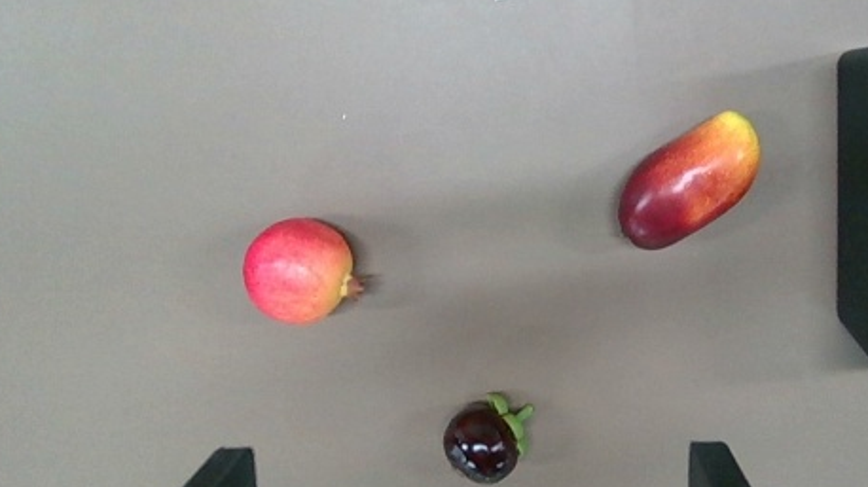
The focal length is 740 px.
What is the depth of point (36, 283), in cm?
58.8
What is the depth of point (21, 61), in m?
0.56
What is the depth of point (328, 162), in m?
0.57
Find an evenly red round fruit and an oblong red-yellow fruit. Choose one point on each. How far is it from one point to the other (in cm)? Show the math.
Evenly red round fruit: pixel (300, 262), depth ~ 51.7 cm
Oblong red-yellow fruit: pixel (704, 171), depth ~ 51.4 cm
Difference in the image plane ~ 29.1 cm
Depth difference = 51.7 - 51.4 = 0.3 cm
Straight-line distance = sqrt(difference in the image plane**2 + depth difference**2) = sqrt(29.1**2 + 0.3**2) = 29.1 cm
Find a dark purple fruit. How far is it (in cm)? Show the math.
Pixel: (486, 432)
Edge pixels: (466, 477), (505, 399)
Apparent span = sqrt((505 - 466)**2 + (477 - 399)**2) = 87 px
Real span ~ 6.5 cm
Distance = focal length * real span / apparent span = 740 * 6.5 / 87 = 55.3 cm
